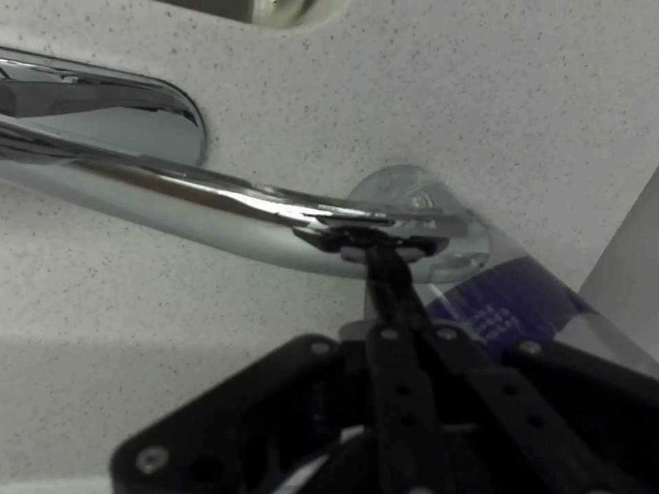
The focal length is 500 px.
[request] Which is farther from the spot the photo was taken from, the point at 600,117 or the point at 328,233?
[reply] point at 600,117
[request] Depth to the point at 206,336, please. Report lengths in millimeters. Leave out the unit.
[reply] 329
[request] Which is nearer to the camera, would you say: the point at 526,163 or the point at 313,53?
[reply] point at 313,53
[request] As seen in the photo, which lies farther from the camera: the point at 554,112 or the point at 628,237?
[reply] point at 628,237
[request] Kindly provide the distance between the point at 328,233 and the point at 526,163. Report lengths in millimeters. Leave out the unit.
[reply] 219
